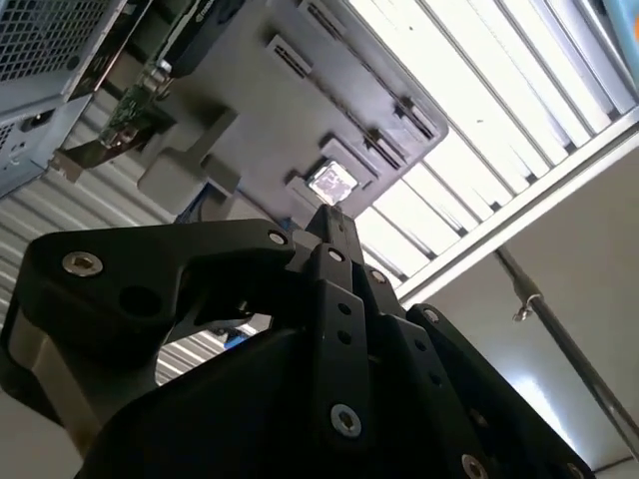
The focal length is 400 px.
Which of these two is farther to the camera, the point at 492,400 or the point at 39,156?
the point at 39,156

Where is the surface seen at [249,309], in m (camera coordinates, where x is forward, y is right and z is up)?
(0.107, -0.019, -0.019)

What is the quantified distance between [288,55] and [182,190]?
146 millimetres

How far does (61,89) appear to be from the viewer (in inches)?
10.48

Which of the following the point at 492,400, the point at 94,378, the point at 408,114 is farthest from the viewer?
the point at 408,114

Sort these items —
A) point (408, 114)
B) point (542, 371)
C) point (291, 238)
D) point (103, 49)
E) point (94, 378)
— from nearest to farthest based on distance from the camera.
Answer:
point (94, 378), point (291, 238), point (103, 49), point (408, 114), point (542, 371)

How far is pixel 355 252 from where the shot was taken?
13.3 centimetres

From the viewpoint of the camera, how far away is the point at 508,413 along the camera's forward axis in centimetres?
8.4

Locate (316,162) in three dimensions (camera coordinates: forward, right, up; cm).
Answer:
(35.1, -0.3, 6.8)

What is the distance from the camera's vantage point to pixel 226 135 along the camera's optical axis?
1.114ft

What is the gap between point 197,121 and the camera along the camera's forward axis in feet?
1.096

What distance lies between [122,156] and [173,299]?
0.335 metres

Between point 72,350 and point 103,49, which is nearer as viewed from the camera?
point 72,350

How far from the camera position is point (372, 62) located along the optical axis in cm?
30.8

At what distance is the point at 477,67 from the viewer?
0.317 meters

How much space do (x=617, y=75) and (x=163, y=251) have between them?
1.272 feet

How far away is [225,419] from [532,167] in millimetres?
379

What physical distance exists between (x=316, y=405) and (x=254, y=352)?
2.0 centimetres

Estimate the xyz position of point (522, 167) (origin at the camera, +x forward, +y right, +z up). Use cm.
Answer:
(36.1, 18.8, 6.6)

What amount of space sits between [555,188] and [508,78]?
118 mm

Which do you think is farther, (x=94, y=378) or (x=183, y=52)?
(x=183, y=52)

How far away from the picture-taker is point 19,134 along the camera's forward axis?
0.298 metres

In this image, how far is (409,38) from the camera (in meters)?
0.307
